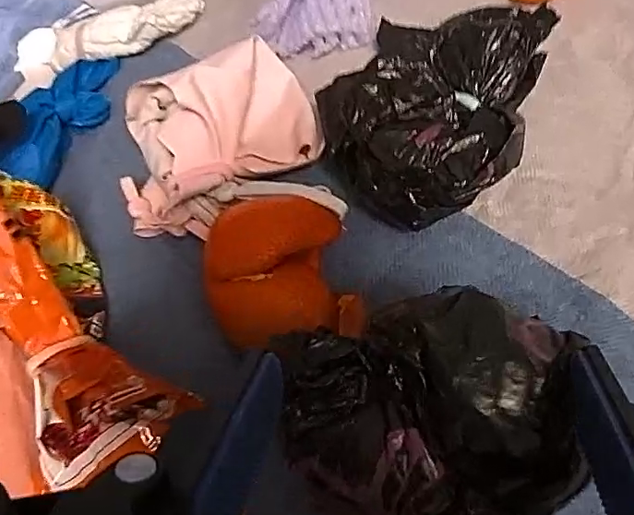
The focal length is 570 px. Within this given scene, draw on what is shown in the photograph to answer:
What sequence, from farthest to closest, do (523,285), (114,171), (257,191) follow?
(114,171), (257,191), (523,285)

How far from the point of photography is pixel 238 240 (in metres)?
0.18

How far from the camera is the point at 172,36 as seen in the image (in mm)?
329

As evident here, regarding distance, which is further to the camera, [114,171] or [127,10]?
[127,10]

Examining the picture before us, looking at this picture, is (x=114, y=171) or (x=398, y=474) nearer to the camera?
(x=398, y=474)

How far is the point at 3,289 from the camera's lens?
0.17 meters

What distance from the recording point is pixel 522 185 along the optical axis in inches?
7.69

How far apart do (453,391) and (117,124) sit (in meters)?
0.25

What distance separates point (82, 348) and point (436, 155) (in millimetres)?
132

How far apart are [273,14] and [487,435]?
222 mm

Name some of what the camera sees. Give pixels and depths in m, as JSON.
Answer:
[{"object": "black bag", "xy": [433, 425], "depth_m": 0.118}]

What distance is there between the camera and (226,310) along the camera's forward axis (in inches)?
7.05

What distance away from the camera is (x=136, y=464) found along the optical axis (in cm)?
8.2

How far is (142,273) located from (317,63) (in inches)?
5.13

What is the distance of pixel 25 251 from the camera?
18.2 cm

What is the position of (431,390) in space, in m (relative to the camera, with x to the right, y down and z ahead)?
(0.024, 0.029, 0.117)

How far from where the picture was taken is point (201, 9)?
333 mm

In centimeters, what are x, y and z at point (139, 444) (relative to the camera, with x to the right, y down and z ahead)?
(-5.7, 5.8, 16.4)
